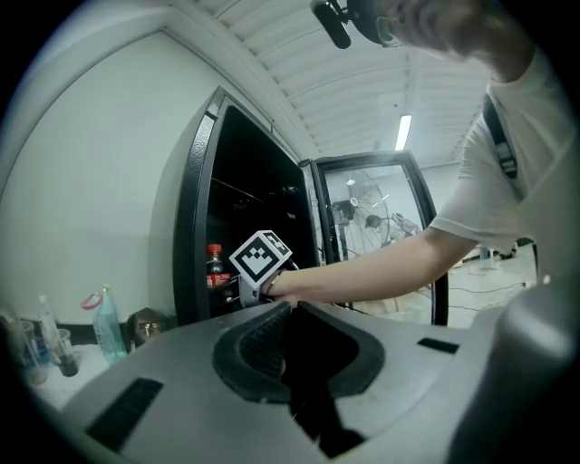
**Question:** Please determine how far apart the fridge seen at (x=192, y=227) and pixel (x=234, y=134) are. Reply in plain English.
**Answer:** The distance from the fridge seen at (x=192, y=227) to pixel (x=234, y=134) is 11.0 inches.

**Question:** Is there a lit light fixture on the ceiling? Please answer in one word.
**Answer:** Yes

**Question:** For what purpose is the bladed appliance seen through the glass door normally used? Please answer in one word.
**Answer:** Cooling

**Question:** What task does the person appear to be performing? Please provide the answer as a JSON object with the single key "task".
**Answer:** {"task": "reaching into an open dark cabinet that holds a bottle with a red cap"}

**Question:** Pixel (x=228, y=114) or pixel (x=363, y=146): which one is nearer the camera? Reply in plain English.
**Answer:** Looking at pixel (x=228, y=114) and pixel (x=363, y=146), what sits nearer the lens is pixel (x=228, y=114).

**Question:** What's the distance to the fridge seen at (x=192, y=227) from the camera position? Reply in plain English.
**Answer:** Relative to the camera, the fridge seen at (x=192, y=227) sits at a depth of 4.6 inches.

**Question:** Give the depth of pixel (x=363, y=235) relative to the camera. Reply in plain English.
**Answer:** Seen from the camera, pixel (x=363, y=235) lies at a depth of 17.0 inches.

